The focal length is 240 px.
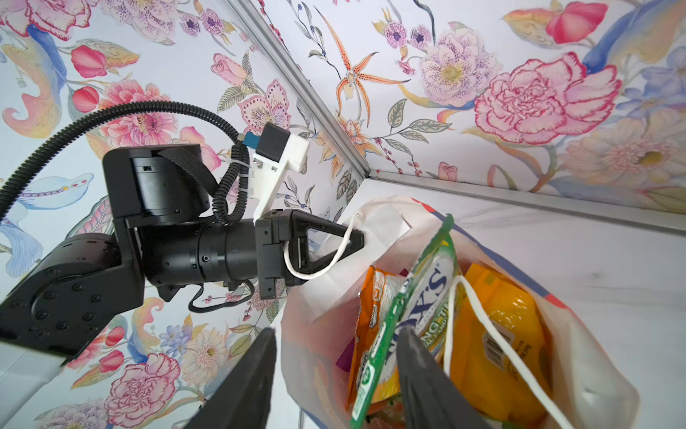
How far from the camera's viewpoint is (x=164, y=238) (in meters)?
0.220

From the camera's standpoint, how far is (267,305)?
2.235ft

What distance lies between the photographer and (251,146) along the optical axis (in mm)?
232

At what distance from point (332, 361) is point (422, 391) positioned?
22.6 centimetres

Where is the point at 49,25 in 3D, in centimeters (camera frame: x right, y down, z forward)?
(-43.8, -25.6, 36.7)

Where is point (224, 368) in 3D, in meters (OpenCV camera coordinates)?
(-0.293, 0.414, 0.640)

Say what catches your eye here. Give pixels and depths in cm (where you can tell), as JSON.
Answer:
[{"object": "white cord handle", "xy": [311, 277]}, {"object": "green glossy plastic packet", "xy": [426, 266], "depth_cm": 16.5}]

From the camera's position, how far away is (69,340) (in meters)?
0.173

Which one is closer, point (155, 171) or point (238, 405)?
point (238, 405)

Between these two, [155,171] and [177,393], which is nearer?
[155,171]

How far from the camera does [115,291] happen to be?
0.184 metres

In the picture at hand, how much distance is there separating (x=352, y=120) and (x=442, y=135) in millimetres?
232

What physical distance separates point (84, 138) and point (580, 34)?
0.712 meters

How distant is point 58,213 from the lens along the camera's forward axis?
1.348ft

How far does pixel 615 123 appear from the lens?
0.293 m

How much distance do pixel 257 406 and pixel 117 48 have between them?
0.578 metres

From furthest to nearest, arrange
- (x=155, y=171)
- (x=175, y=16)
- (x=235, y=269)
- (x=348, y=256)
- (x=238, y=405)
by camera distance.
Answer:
(x=175, y=16) > (x=348, y=256) > (x=235, y=269) > (x=155, y=171) > (x=238, y=405)

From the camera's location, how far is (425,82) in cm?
40.6
